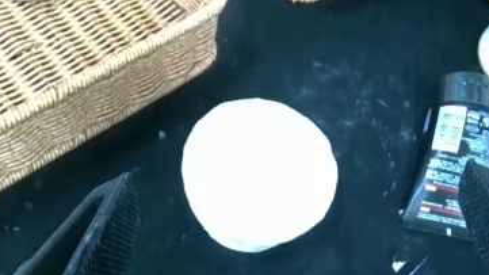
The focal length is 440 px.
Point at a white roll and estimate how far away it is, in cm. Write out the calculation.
Position in the image: (260, 164)
Edges: (187, 198), (330, 143)
Size in the image = √((330 - 187)² + (198 - 143)²) = 153 px
Physical size ≈ 10.5 cm
Depth = focal length × physical size / size in the image = 440 × 10.5 / 153 = 30.2 cm
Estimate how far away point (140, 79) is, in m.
0.29
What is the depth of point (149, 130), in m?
0.32
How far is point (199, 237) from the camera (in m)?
0.30
